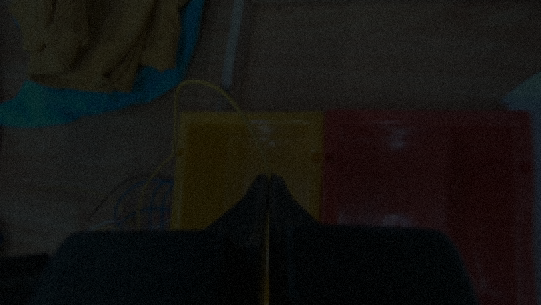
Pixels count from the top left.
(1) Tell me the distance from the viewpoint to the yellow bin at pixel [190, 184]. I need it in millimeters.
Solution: 232
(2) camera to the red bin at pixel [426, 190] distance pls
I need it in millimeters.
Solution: 238
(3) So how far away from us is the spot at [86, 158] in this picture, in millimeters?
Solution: 361
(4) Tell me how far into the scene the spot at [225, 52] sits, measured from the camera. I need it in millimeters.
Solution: 283
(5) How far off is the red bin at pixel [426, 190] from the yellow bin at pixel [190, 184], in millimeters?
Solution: 205
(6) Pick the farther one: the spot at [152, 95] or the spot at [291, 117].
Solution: spot at [152, 95]
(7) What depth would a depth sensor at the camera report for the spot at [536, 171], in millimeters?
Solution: 155
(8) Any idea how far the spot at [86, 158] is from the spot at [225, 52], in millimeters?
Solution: 241
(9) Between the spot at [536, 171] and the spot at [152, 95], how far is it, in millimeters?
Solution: 335
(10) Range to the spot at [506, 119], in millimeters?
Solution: 162
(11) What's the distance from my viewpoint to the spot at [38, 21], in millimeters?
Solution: 291
